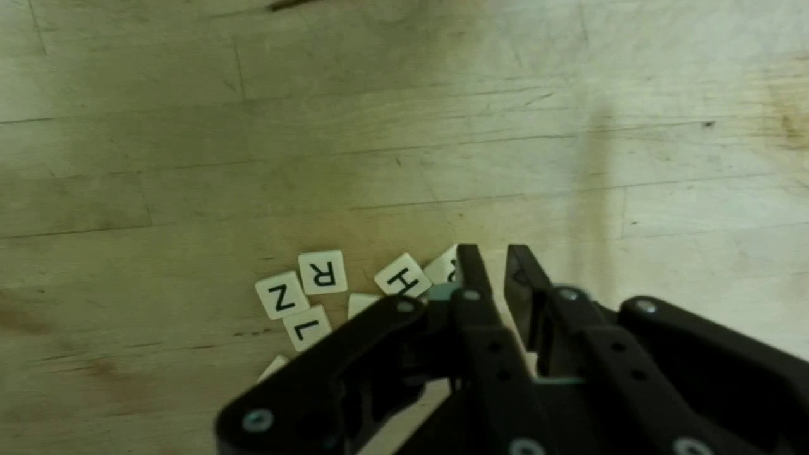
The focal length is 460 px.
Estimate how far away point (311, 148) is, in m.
0.186
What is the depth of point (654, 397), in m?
0.081
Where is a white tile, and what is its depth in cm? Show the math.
Location: (285, 301)
Edges: (273, 276), (290, 314)
Size in the image = sqrt((290 - 273)^2 + (314 - 276)^2) = 42 px
Real size ≈ 1.9 cm
Depth = focal length * real size / size in the image = 460 * 1.9 / 42 = 20.8 cm
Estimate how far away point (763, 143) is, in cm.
18.6
